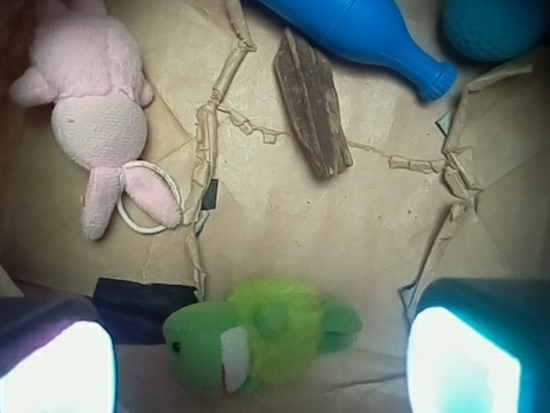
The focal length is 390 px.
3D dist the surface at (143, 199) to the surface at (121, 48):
6.2 centimeters
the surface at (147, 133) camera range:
17.3 centimeters
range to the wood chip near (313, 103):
16.1 centimeters
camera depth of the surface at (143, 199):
16.1 centimeters
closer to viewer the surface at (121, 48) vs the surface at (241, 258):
the surface at (121, 48)
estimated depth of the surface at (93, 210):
15.0 centimeters
